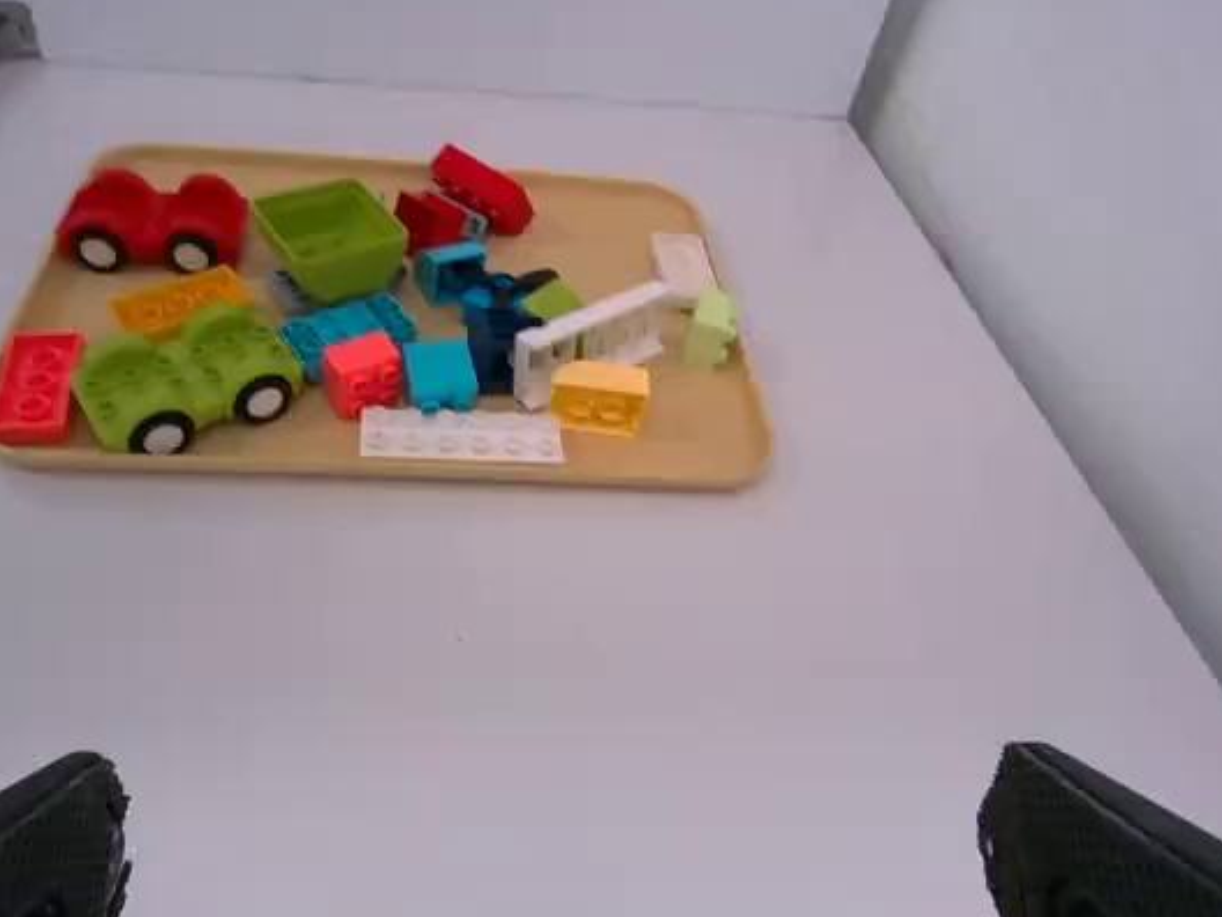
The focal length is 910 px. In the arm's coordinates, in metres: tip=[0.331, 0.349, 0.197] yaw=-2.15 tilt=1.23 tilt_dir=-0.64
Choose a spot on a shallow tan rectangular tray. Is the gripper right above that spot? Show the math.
Shallow tan rectangular tray: at (679, 445)
Spot straight below the gripper: below the picture
Error right in the picture ~ 0.096 m
Error up in the picture ~ 0.291 m
Picture right, in the arm's axes = (cos(yaw), sin(yaw)) = (cos(-2.15), sin(-2.15)) = (-0.547, -0.837)
Picture up, in the arm's axes = (-sin(yaw), cos(yaw)) = (0.837, -0.547)
Move = error right * picture right + error up * picture up = 0.096 * (-0.547, -0.837) + 0.291 * (0.837, -0.547) = (0.191, -0.240) m
New position = tip + move = (0.331, 0.349) + (0.191, -0.240) = (0.522, 0.109) m
Distance to move = sqrt(0.191**2 + (-0.240)**2) = 0.307 m
Lined up (within 0.02 m)? 0.307 >= 0.02, so no
